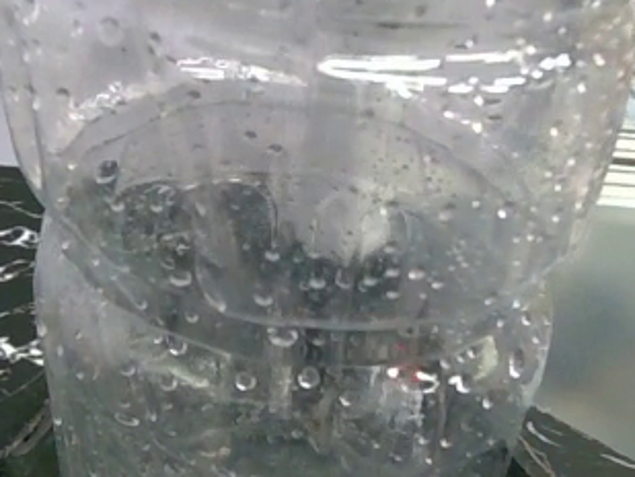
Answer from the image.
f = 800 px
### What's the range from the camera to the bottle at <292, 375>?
approx. 8.3 cm

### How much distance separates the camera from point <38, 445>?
approx. 8.9 cm

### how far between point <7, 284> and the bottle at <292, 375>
approx. 66.4 cm

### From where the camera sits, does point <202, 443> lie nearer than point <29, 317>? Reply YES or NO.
YES

